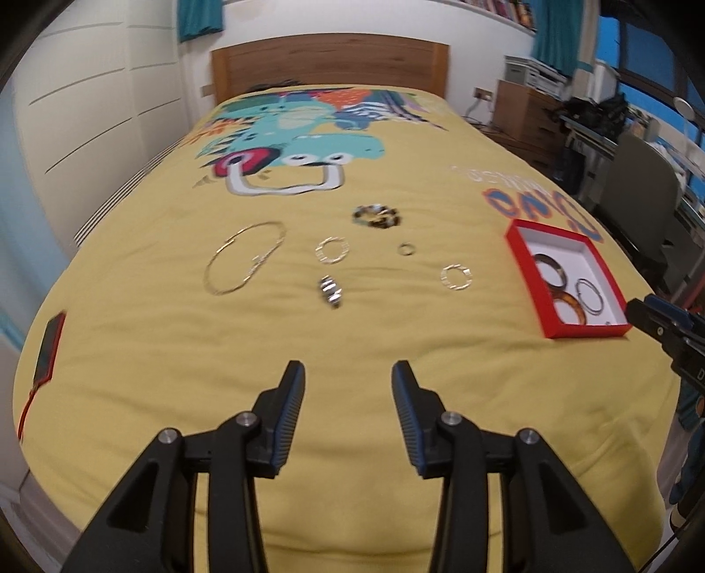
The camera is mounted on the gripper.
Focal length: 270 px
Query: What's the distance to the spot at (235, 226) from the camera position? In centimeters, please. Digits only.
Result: 40.4
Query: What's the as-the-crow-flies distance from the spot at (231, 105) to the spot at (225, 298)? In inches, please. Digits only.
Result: 55.2
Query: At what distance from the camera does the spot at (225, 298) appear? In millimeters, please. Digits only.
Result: 310
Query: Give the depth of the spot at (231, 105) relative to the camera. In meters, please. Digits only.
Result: 1.105
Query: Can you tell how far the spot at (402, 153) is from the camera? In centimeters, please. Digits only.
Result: 62.7
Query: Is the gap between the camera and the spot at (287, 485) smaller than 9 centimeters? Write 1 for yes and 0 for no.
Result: 0
